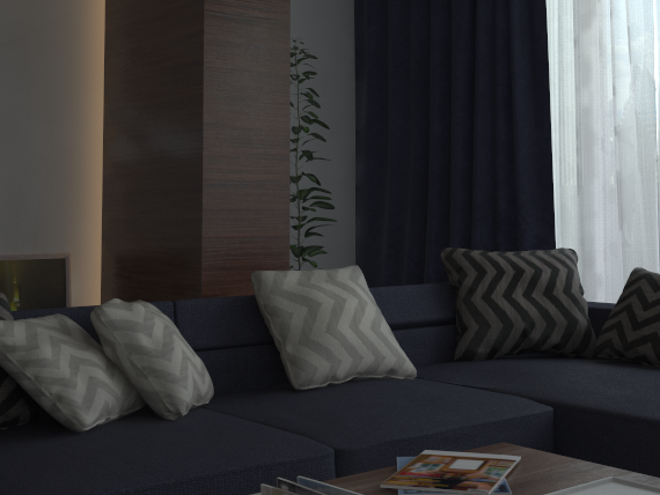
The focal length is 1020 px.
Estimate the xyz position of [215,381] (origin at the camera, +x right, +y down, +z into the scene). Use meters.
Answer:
(-0.37, 0.43, 3.46)

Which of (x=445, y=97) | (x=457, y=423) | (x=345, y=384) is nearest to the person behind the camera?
(x=457, y=423)

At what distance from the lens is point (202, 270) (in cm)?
455

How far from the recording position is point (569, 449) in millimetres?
3145

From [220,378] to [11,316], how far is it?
29.0 inches

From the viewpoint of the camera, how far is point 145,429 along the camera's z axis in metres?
2.81

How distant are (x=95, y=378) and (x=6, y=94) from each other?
277 cm

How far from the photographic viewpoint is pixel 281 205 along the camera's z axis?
188 inches

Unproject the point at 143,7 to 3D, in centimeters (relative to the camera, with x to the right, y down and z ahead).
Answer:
(-91, -117, 500)

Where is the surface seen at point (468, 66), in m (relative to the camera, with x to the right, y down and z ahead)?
(0.75, -0.99, 5.49)

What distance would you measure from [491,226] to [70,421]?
311 cm

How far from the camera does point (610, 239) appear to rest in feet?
15.8

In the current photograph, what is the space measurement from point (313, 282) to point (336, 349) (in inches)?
10.8

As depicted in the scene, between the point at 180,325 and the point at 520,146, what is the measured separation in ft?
7.87

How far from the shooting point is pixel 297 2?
6.05 m

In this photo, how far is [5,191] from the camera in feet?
17.2

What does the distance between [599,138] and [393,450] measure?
8.70 ft

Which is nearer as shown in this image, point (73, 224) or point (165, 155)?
point (165, 155)

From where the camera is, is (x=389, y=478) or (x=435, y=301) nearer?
(x=389, y=478)

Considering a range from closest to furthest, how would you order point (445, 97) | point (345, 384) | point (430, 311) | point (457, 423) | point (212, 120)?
point (457, 423), point (345, 384), point (430, 311), point (212, 120), point (445, 97)

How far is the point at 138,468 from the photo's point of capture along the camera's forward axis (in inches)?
95.8

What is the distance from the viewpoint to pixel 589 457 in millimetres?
3080

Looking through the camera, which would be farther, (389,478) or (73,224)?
(73,224)
